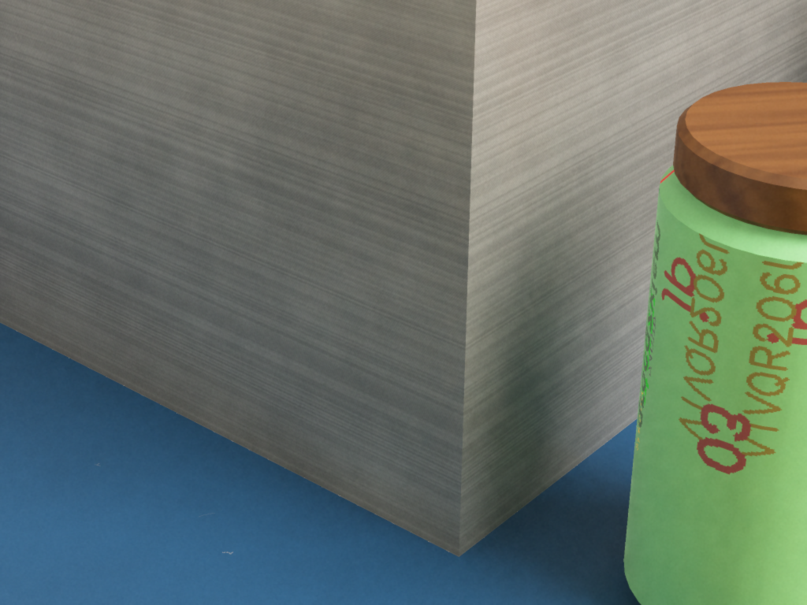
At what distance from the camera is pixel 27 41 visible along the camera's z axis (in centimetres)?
54.2

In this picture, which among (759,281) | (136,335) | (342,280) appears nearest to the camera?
(759,281)

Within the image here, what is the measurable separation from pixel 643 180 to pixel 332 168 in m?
0.108

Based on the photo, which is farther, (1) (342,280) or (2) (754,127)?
(1) (342,280)

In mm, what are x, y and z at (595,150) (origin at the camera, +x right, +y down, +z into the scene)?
(58, -46, 482)

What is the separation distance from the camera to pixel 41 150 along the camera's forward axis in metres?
0.561

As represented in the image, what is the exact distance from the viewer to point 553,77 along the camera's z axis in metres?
0.450

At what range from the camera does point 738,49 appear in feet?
1.757

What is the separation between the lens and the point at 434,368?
1.546 feet

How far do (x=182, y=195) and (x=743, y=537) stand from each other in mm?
212

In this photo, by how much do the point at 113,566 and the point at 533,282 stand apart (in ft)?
0.515

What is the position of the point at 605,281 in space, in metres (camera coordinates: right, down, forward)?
(0.066, -0.007, 0.514)

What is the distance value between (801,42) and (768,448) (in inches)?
8.41

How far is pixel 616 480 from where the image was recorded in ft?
1.749

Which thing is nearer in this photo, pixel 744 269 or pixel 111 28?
pixel 744 269

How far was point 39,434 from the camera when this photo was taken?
1.820 ft

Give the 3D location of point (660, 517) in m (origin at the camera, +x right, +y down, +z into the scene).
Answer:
(0.073, 0.061, 0.447)

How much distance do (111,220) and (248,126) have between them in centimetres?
8.8

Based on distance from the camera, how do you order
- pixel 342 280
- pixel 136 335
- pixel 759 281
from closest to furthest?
1. pixel 759 281
2. pixel 342 280
3. pixel 136 335

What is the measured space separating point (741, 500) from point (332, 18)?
17.4 cm

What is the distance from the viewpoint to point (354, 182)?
46.4 cm

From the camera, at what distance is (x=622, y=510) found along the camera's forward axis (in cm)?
51.8

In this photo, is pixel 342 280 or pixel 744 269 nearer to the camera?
pixel 744 269
